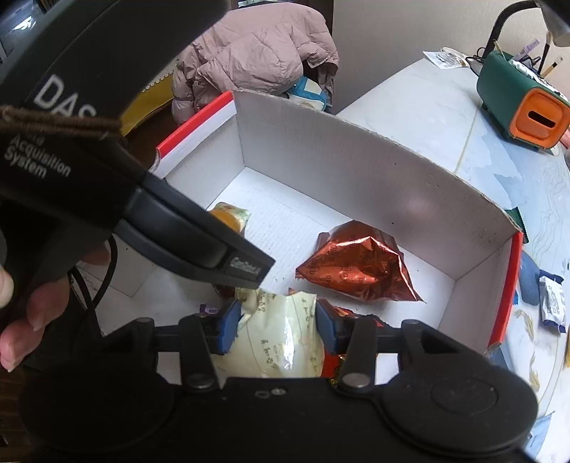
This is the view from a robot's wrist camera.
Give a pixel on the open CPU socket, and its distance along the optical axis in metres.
No open CPU socket in view
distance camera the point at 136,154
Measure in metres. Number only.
1.318
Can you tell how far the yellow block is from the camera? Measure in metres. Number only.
No yellow block in view
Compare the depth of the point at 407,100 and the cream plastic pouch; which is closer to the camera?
cream plastic pouch
